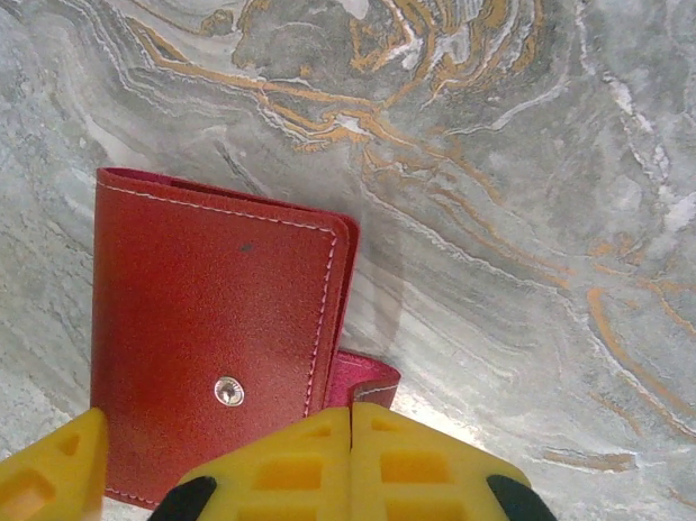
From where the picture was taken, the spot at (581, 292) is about 11.5 cm away.
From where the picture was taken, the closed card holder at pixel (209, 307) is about 11.1 cm away.
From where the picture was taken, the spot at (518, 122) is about 11.0 cm away.
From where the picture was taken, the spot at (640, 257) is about 11.1 cm away.
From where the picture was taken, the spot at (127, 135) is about 13.1 cm away.
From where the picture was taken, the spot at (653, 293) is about 11.2 cm away.
